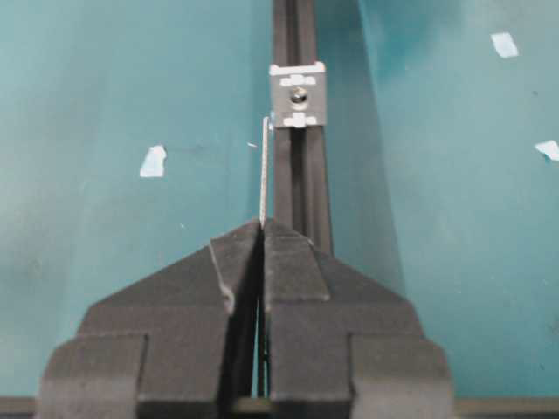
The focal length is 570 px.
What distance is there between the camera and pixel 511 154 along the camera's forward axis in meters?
0.25

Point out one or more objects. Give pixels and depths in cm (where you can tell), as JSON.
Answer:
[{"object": "wire", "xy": [264, 170]}, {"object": "fitting", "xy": [300, 94], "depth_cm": 20.5}, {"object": "rail", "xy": [301, 188], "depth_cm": 20.6}]

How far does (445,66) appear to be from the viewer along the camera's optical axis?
0.28 m

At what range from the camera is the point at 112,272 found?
0.755 feet

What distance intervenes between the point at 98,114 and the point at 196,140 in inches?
2.18

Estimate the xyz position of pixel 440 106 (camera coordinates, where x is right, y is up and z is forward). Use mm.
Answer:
(78, 53, 269)

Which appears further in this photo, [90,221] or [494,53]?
[494,53]

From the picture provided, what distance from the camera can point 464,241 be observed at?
226 mm

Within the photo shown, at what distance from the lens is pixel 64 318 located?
8.67 inches

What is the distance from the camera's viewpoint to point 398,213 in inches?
9.30

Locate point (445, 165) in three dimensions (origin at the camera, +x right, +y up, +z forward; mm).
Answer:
(75, 23, 249)

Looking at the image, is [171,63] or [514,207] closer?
[514,207]

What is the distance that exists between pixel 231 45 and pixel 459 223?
15.6cm

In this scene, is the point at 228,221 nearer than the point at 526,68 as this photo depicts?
Yes

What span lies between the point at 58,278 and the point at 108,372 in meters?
0.18

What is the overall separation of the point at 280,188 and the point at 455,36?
6.20 inches

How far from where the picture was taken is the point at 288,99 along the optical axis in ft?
0.68

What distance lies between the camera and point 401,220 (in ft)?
0.77
